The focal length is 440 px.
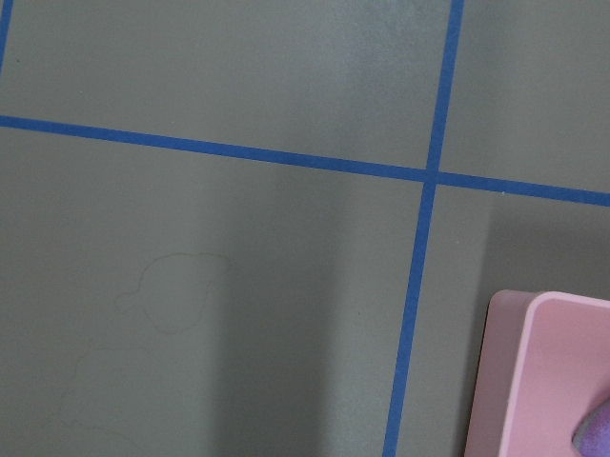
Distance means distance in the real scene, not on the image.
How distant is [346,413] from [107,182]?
0.281m

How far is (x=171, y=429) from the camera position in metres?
0.371

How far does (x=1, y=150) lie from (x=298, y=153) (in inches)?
10.70

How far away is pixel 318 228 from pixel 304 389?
0.132 metres

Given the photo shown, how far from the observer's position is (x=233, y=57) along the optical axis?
14.72 inches

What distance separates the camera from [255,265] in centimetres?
36.7

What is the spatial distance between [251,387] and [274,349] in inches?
1.45

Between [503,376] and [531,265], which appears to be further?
[531,265]

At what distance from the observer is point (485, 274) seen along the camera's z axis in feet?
1.130

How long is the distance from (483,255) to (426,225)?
0.163 ft

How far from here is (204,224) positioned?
1.223 feet

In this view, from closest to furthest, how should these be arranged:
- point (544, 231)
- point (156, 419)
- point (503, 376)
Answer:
1. point (503, 376)
2. point (544, 231)
3. point (156, 419)

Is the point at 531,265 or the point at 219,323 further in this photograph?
the point at 219,323

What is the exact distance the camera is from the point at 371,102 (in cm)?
35.9

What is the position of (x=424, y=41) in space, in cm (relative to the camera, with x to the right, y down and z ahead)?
(9.5, -15.0, 35.5)

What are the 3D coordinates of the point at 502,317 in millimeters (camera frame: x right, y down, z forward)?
(131, 60, 293)

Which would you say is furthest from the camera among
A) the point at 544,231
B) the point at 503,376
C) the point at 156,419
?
the point at 156,419

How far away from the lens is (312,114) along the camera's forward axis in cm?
36.4

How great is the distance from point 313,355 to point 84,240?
221 millimetres

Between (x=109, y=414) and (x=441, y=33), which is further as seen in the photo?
(x=109, y=414)

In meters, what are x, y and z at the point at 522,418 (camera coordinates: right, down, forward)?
(0.164, 0.145, 0.332)

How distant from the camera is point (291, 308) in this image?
36.2 centimetres

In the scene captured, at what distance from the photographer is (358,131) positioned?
1.179ft
